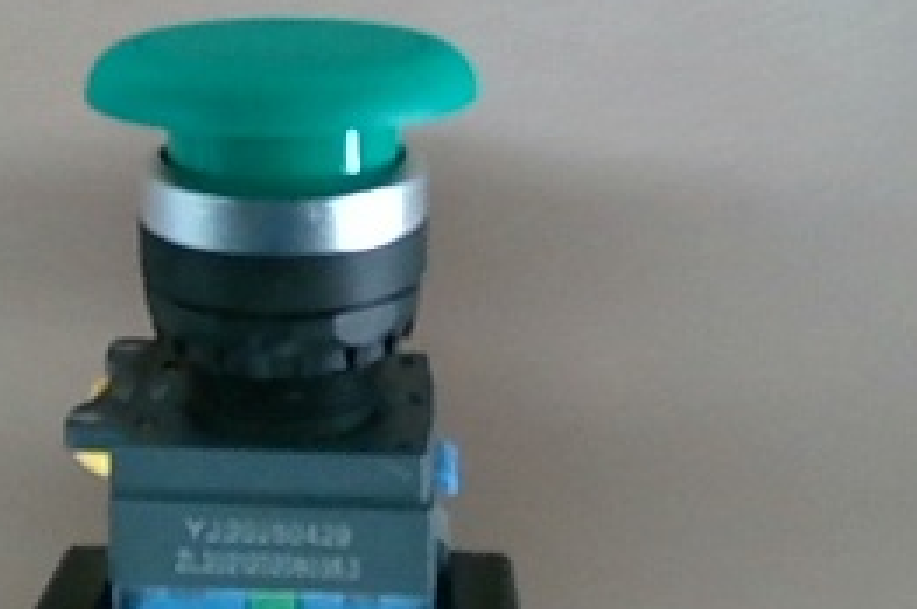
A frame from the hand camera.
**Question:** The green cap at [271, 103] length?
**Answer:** 3.7 cm

